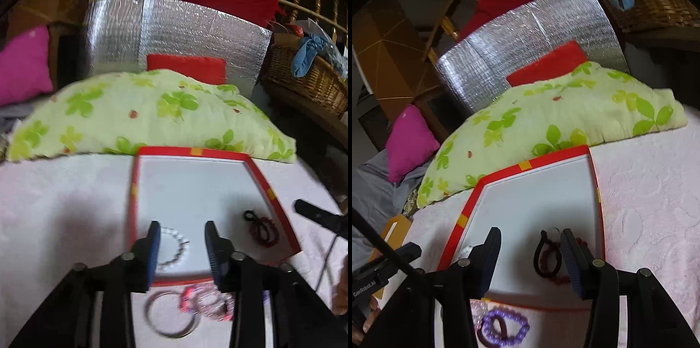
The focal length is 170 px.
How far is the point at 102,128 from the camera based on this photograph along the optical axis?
0.32 metres

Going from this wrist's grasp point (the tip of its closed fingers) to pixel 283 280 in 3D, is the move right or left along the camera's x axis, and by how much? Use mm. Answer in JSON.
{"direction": "right", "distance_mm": 45}

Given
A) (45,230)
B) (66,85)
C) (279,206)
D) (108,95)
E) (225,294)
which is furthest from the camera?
(66,85)

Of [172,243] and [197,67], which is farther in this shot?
[197,67]

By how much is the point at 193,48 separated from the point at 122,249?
36.60 inches

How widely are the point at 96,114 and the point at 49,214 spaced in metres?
0.23

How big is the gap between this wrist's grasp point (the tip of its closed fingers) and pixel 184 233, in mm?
114

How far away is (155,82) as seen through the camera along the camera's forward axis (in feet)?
1.40

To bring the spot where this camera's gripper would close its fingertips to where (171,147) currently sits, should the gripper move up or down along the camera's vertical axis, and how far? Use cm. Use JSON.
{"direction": "up", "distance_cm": 10.0}

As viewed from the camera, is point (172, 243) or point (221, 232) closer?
point (172, 243)

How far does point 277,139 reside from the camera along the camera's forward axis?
1.395 ft

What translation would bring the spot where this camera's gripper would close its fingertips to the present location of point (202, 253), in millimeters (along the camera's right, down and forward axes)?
(34, 69, 82)

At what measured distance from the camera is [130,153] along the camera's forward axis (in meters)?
0.36

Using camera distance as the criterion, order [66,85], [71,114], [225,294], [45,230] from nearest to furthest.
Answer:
[225,294] < [45,230] < [71,114] < [66,85]

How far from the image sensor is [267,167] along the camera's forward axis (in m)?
0.43

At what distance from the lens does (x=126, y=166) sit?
1.102 feet

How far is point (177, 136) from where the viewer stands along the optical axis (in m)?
0.36

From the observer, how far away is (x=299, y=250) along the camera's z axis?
7.68 inches

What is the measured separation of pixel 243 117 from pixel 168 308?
1.432 feet

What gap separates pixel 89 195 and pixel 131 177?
0.288ft

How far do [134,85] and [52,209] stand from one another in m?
0.34

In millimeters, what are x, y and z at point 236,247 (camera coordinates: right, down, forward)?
(95, 112, 222)

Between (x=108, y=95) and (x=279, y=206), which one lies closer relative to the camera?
(x=279, y=206)

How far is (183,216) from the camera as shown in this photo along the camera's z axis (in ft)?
0.83

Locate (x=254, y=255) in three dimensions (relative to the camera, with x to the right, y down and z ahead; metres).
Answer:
(0.127, 0.126, 0.213)

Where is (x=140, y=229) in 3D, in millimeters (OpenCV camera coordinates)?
(-49, 80, 226)

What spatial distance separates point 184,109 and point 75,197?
29.7 cm
